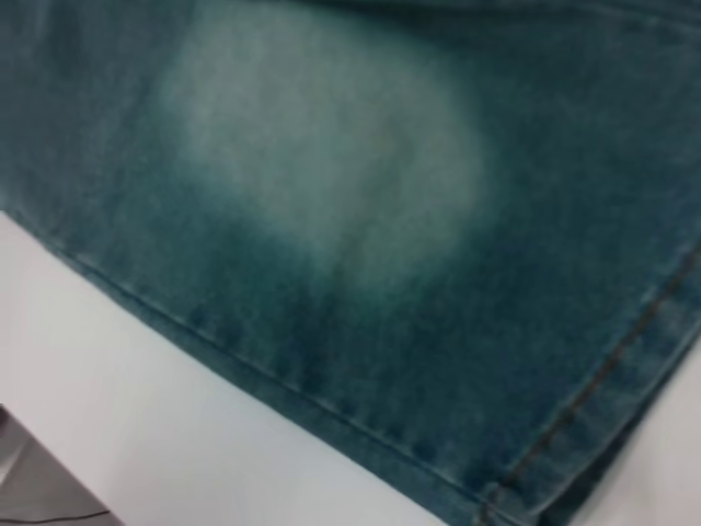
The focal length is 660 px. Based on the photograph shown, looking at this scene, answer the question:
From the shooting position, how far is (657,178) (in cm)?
22.5

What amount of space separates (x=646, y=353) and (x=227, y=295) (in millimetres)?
177

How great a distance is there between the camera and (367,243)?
0.898ft

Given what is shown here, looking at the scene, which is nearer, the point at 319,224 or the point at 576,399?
the point at 576,399

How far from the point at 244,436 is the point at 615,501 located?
0.152 m

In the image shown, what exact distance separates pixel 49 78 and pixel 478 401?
0.309m

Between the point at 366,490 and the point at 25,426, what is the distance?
0.209 m

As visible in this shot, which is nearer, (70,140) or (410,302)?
(410,302)

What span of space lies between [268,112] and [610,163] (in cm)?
15.4

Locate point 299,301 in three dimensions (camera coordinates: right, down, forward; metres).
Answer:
(-0.025, 0.016, 0.286)

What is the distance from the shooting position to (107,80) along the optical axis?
1.202 feet

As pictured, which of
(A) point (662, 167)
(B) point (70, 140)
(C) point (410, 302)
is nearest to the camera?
(A) point (662, 167)

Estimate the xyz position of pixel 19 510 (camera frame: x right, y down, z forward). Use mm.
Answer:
(-366, 266, 725)

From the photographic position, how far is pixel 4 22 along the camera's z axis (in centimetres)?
41.3

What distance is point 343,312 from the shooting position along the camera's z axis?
0.274 metres

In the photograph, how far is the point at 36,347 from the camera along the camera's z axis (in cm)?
36.5

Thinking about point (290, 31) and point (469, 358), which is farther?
point (290, 31)

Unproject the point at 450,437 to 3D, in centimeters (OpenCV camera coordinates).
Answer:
(3.4, 6.4, 24.5)

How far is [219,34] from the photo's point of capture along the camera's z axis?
33.1 centimetres

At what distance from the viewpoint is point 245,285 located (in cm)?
30.1

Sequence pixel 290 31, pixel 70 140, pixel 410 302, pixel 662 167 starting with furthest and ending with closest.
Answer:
pixel 70 140
pixel 290 31
pixel 410 302
pixel 662 167

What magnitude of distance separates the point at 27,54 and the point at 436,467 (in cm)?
33.9

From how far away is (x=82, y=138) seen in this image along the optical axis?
14.53 inches
